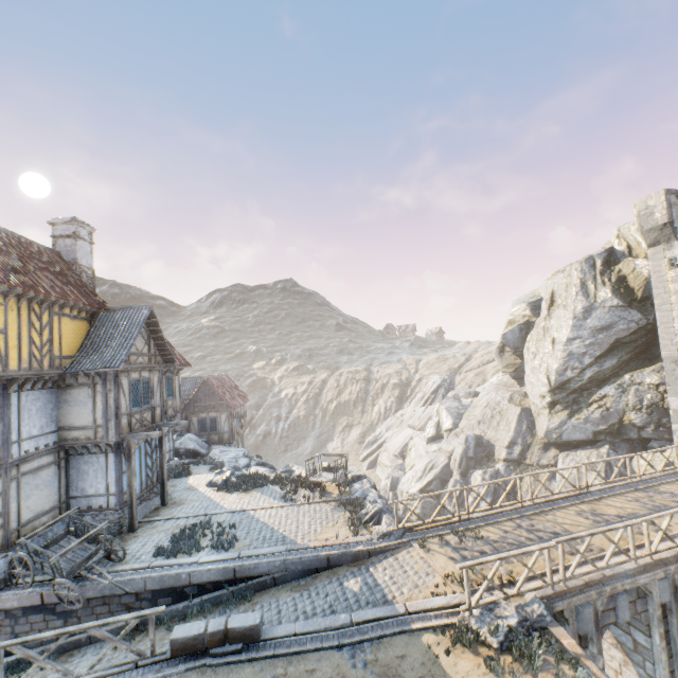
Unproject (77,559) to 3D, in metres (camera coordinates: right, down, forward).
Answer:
(-8.84, 7.48, 11.48)

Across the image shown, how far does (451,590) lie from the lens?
31.0 feet

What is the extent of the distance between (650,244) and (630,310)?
15.0 feet

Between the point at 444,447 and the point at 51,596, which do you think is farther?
the point at 444,447

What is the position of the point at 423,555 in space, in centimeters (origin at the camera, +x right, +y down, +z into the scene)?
(276, 710, 1112)

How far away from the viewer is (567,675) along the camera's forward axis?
6699 mm

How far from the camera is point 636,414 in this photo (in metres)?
22.2

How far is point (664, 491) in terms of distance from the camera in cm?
1438

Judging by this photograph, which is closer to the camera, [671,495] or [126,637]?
[126,637]

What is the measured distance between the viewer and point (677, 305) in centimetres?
1897

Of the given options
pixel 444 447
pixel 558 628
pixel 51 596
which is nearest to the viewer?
pixel 558 628

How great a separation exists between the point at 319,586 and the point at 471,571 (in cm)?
479

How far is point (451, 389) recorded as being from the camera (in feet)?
149

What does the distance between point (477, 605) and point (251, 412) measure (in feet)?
186

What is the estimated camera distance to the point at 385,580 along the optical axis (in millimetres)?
10508

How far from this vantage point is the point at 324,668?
7.38 metres

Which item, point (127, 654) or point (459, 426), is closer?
point (127, 654)

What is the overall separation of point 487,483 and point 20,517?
1732 centimetres

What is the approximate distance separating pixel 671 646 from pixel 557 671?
6730 millimetres

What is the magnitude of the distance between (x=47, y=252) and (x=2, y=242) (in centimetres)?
286

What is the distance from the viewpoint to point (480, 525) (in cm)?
1259

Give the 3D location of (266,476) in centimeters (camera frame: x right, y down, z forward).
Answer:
(-422, 799, 1973)

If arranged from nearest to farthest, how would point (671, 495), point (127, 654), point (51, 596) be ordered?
point (127, 654)
point (51, 596)
point (671, 495)
